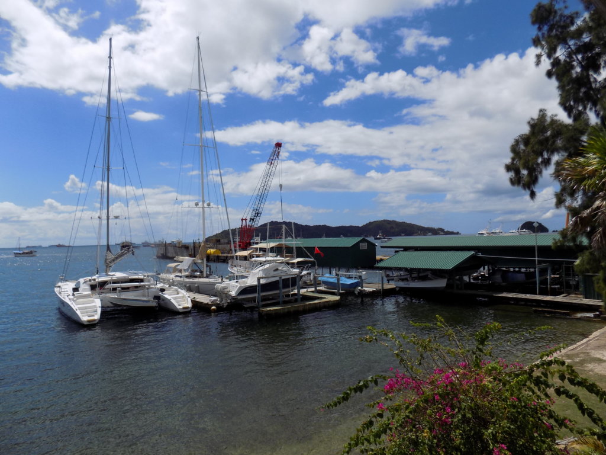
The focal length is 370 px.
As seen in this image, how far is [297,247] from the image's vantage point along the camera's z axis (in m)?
57.3

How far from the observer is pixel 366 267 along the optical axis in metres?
49.8

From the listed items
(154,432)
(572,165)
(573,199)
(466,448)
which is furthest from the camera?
(573,199)

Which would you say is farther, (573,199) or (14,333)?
(14,333)

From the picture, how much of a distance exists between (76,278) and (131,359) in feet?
204

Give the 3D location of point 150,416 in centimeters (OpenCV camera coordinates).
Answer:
(-547, 679, 1323)

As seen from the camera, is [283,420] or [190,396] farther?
[190,396]

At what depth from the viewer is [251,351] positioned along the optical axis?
2089 centimetres

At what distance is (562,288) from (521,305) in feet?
19.1

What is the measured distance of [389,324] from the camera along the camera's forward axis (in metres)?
27.3

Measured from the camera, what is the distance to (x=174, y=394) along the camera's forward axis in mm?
15047

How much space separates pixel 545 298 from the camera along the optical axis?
99.6 feet

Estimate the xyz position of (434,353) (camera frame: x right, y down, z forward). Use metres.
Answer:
(2.30, 2.21, 6.45)

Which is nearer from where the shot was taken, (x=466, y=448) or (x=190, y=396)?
(x=466, y=448)

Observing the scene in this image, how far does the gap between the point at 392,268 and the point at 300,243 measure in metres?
18.9

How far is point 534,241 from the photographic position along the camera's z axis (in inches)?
1415

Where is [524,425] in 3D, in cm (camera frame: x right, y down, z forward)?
(283, 254, 472)

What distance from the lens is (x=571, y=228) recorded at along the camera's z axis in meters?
10.2

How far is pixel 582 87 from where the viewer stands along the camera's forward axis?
21.6 metres

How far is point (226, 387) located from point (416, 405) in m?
12.2

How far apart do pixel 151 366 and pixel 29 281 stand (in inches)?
2637

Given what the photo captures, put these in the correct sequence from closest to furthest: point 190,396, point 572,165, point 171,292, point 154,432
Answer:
1. point 572,165
2. point 154,432
3. point 190,396
4. point 171,292

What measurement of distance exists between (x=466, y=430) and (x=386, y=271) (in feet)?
173
